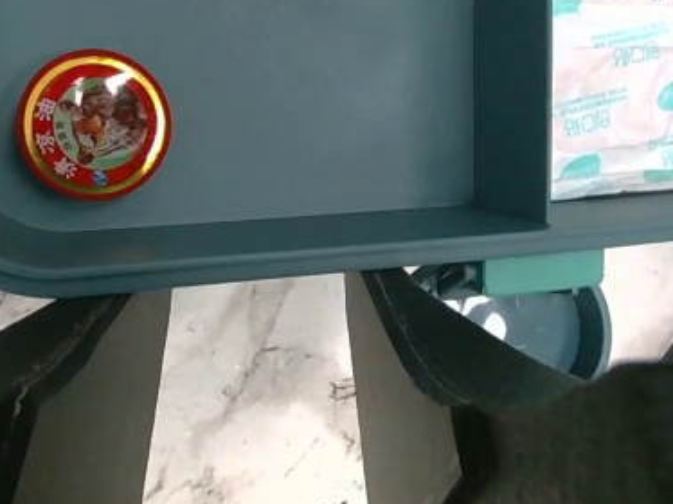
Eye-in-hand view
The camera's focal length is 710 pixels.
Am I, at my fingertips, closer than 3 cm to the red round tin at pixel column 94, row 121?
nope
